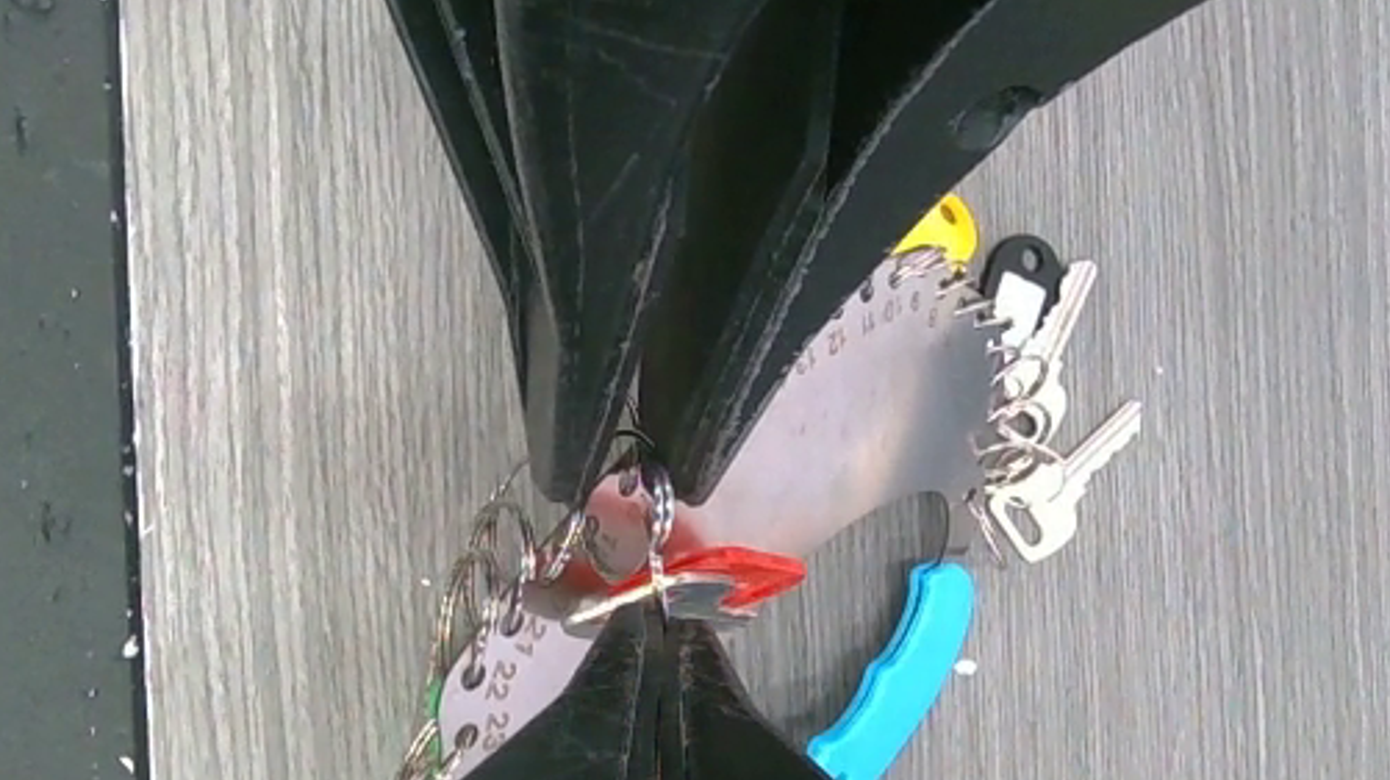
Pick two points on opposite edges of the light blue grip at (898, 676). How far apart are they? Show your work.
Physical size ~ 1.8 cm
Endpoints: (872, 661), (936, 699)
Size in pixels = sqrt((936 - 872)**2 + (699 - 661)**2) = 74 px
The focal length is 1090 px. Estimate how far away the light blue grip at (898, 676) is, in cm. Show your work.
Distance from the camera = focal length * physical size / size in pixels = 1090 * 1.8 / 74 = 26.5 cm
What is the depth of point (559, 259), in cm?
11.0
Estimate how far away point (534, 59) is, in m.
0.083
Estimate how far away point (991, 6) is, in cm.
8.3
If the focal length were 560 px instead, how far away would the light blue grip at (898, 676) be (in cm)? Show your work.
Distance from the camera = focal length * physical size / size in pixels = 560 * 1.8 / 74 = 13.6 cm
